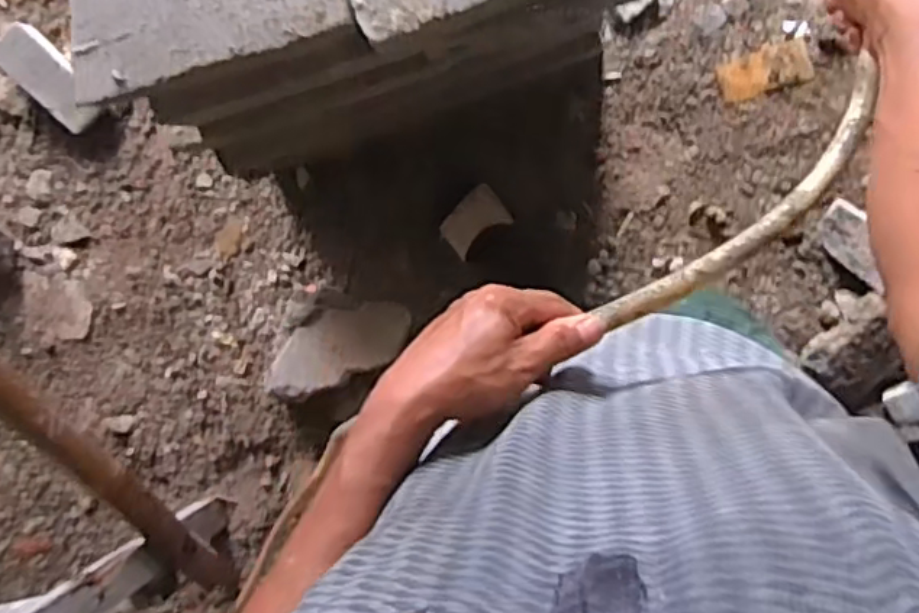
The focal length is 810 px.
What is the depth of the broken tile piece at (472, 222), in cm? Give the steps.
Edges: (444, 241), (500, 198)
Real size ≈ 11.4 cm
Apparent size = √((500 − 444)² + (241 − 198)²) = 71 px
Depth = focal length × real size / apparent size = 810 × 11.4 / 71 = 130.1 cm
